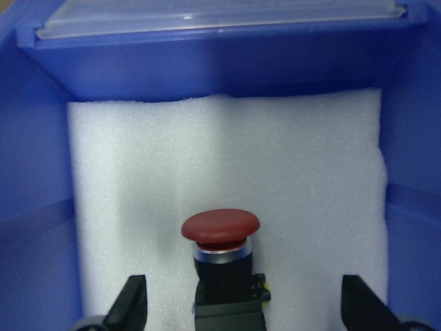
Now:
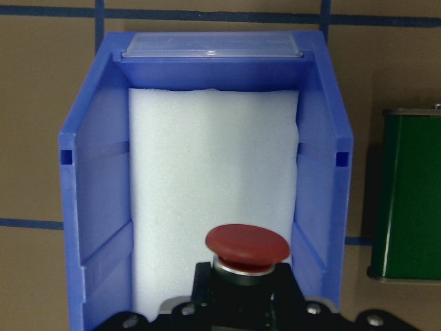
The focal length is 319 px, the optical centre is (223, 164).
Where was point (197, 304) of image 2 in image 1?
on the gripper
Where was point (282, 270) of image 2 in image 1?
on the gripper
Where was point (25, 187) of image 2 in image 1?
out of view
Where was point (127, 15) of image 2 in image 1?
out of view
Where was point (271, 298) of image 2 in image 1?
on the gripper
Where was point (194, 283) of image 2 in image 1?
on the gripper
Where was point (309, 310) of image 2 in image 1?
on the gripper
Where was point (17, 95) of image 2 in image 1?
out of view
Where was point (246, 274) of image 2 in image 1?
moved
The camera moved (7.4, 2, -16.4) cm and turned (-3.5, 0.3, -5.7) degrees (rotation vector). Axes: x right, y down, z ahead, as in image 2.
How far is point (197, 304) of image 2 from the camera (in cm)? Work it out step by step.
In image 1: it moves with the camera, so can't triangulate
Depth by eye ≈ 11.6 cm
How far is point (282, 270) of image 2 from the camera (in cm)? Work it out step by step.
In image 1: it moves with the camera, so can't triangulate
Depth by eye ≈ 14.7 cm
